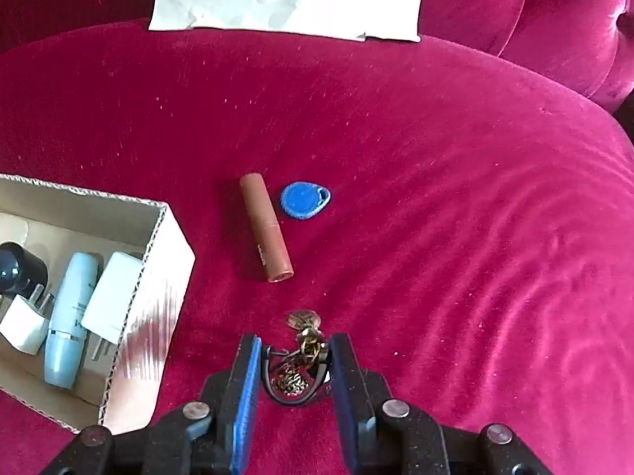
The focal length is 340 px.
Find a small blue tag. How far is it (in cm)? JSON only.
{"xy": [302, 201], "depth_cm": 23.1}
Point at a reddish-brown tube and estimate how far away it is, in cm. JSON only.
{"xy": [265, 227], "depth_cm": 21.4}
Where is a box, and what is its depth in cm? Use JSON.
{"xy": [13, 199], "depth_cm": 18.5}
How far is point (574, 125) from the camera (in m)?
0.296
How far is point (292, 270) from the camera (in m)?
0.210
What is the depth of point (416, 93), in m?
0.282
